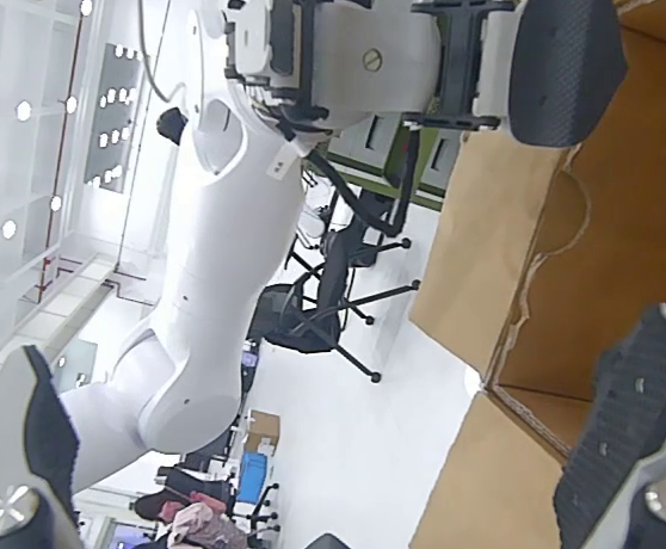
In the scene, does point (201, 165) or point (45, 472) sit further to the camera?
point (201, 165)

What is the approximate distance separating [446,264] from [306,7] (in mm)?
260

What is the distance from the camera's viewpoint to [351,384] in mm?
3381

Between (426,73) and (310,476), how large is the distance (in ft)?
12.15

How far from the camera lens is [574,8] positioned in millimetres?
211

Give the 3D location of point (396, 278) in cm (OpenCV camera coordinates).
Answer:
(31.4, 2.1, 308.4)

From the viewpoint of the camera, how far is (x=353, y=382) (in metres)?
3.35

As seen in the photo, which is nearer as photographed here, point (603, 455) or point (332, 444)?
point (603, 455)

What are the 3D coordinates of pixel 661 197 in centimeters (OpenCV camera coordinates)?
(20.0, -4.8, 34.3)

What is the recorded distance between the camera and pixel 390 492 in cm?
241.5

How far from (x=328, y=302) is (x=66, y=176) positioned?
4382 millimetres

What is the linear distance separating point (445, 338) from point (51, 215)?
648.3cm

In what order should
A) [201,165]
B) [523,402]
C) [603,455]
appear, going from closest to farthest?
[603,455]
[523,402]
[201,165]

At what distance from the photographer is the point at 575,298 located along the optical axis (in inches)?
13.70

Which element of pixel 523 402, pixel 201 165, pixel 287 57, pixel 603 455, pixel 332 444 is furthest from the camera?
pixel 332 444

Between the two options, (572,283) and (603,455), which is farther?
(572,283)

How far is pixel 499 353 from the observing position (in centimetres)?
35.2

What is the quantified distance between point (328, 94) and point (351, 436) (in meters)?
3.05

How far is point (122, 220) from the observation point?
6.05m

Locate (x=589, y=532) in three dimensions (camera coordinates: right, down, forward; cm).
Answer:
(3.7, 3.7, 7.8)

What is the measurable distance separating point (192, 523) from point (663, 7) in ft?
12.96

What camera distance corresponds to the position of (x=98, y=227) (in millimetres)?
6080

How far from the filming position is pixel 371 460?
2.75 metres
